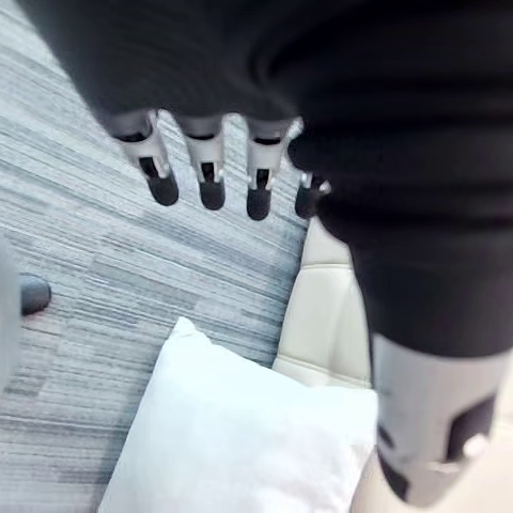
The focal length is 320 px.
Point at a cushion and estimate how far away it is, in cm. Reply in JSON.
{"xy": [228, 435], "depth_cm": 41.7}
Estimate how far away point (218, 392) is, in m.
0.46
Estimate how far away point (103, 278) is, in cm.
54.0
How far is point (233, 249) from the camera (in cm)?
66.1
